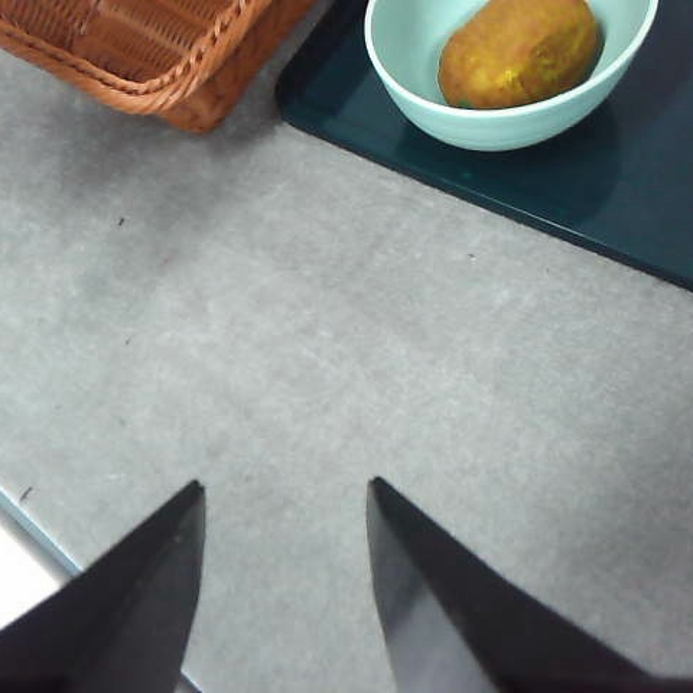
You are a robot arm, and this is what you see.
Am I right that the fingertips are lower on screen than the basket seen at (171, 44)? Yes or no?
Yes

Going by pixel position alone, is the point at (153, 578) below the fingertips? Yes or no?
Yes

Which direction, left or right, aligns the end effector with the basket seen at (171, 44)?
left

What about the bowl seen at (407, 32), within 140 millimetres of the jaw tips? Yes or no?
No

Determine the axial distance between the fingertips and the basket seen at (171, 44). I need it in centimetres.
34.1

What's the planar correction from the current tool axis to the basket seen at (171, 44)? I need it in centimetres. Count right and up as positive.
(-6.9, 9.9)

